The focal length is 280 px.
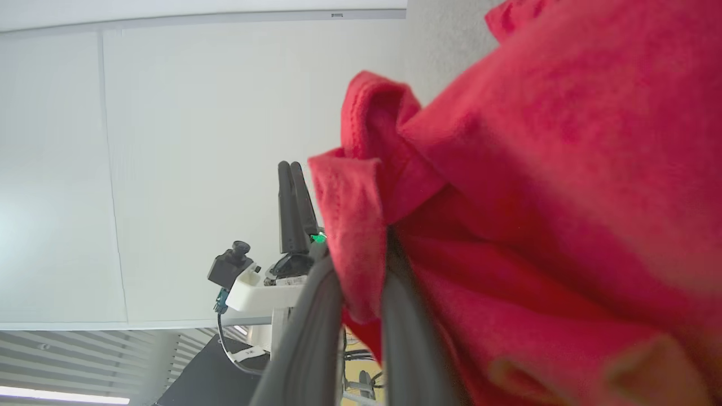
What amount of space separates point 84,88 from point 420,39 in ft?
3.171

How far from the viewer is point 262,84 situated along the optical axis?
806 millimetres

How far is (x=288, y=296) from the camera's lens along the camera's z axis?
9.37 inches

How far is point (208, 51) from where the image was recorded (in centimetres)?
78.4

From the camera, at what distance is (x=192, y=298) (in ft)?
2.806

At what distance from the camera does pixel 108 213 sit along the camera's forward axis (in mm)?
805

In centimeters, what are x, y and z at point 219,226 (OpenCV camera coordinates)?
(-43.1, 8.2, 83.7)

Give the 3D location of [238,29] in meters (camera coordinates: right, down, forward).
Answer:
(-0.353, -0.496, 0.784)

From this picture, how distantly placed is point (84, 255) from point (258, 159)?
61.8 cm

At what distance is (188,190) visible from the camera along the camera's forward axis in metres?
0.819

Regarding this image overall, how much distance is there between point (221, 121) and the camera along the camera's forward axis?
808 millimetres

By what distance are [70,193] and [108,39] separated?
0.464 m

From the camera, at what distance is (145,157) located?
0.797 m

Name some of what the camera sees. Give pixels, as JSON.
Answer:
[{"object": "garment", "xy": [536, 197]}]

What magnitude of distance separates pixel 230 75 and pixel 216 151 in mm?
228
